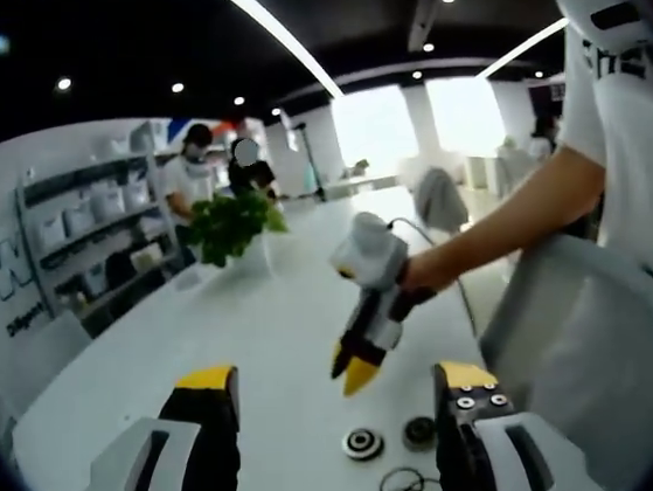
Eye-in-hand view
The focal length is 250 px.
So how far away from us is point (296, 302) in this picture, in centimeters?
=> 57.9
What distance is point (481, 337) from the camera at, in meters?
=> 0.307
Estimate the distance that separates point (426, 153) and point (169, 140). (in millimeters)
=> 4542
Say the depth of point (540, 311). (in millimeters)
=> 209
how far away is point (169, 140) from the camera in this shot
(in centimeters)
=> 269.0
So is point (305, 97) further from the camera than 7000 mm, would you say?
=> No
